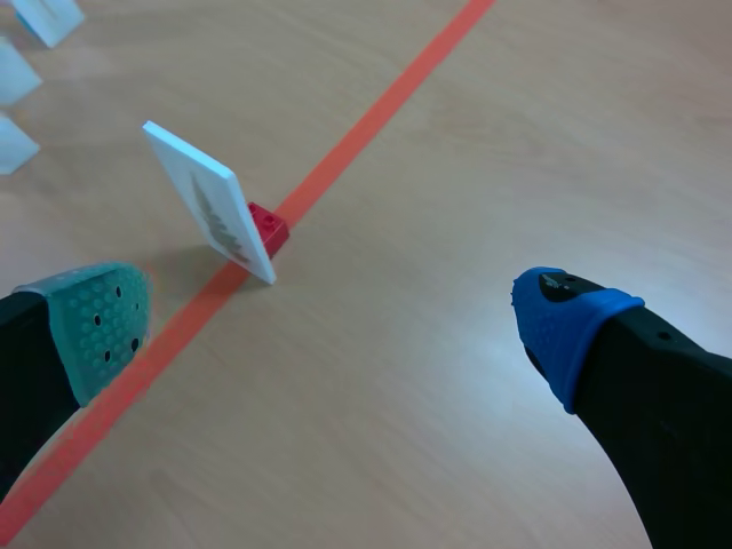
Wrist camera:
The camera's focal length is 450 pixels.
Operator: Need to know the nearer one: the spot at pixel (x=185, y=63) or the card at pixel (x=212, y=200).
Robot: card at pixel (x=212, y=200)
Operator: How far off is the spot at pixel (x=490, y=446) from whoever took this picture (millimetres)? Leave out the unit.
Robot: 263
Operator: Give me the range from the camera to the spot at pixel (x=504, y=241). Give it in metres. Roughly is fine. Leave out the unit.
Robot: 0.32
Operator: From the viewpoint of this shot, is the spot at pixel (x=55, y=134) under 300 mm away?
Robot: nope
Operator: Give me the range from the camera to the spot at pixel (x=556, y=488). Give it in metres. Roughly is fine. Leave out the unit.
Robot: 0.25
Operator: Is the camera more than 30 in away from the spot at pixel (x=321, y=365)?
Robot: nope
